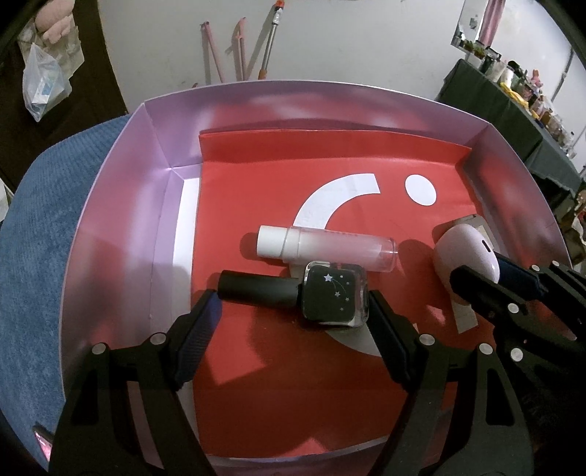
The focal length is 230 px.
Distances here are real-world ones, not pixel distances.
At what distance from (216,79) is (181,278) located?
1.129 metres

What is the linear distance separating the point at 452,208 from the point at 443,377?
163 millimetres

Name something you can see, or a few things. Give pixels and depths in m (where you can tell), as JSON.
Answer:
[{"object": "clear tube", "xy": [329, 249]}, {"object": "nail polish bottle", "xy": [333, 293], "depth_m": 0.105}]

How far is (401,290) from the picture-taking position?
0.132 m

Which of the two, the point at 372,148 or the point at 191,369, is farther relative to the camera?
the point at 372,148

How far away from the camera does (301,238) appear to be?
12.8 cm

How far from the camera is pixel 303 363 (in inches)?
4.34

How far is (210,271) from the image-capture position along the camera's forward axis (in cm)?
13.1

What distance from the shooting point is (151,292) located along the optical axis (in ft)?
0.409

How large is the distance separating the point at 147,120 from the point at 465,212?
0.266 meters

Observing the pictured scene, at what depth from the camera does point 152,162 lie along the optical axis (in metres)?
0.134

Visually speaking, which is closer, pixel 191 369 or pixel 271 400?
pixel 191 369

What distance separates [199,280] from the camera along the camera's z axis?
5.04 inches

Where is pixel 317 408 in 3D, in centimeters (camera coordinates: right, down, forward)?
(1.5, 9.4, 9.7)

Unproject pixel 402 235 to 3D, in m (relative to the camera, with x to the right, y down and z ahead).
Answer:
(0.080, 0.000, 0.149)

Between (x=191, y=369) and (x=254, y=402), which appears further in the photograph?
(x=254, y=402)

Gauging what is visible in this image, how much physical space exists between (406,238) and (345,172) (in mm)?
69

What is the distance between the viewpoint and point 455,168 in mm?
183
